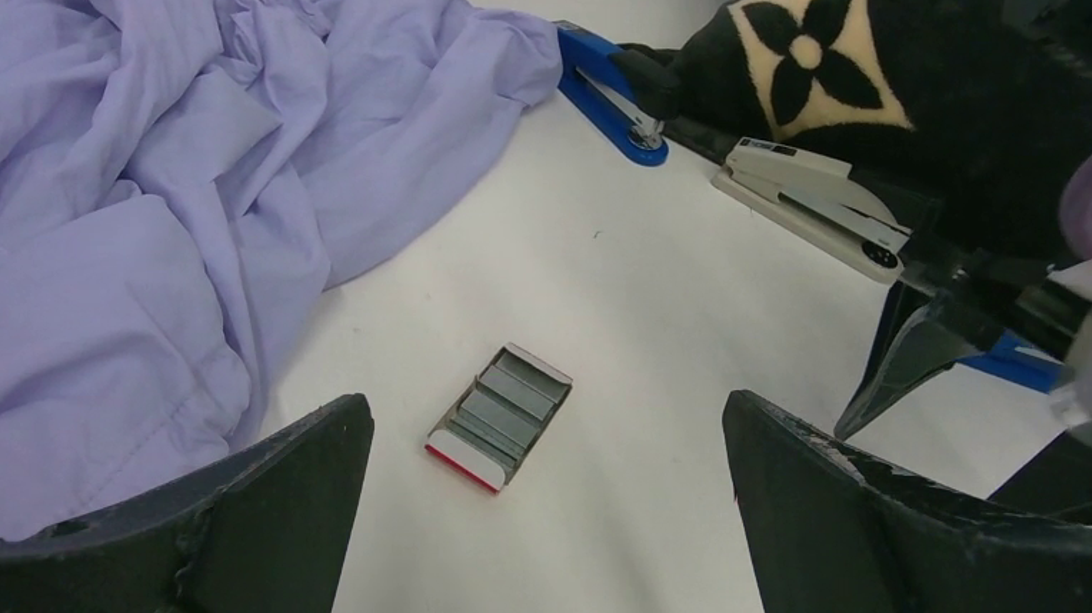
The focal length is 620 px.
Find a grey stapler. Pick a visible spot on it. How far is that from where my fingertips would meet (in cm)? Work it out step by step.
Where the fingertips would meet: at (547, 406), depth ≈ 14.9 cm
Grey stapler: at (846, 209), depth ≈ 43.4 cm
Forward = object depth - fingertip depth = 43.4 - 14.9 = 28.5 cm
Right of the fingertips ≈ 20.8 cm
Down from the fingertips ≈ -10.4 cm
Total distance = √(forward² + right² + down²) = √(28.5² + 20.8² + (-10.4)²) = 36.8 cm
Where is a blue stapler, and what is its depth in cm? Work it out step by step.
Pixel: (623, 90)
Edge pixels: (587, 114), (645, 56)
Size in the image = √((645 - 587)² + (114 - 56)²) = 82 px
Actual size ≈ 6.3 cm
Depth = focal length × actual size / size in the image = 620 × 6.3 / 82 = 47.6 cm
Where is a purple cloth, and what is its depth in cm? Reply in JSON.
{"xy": [210, 140], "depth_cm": 26.4}
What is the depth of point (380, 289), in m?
0.327
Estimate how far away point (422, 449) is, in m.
0.276
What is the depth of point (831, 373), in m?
0.373
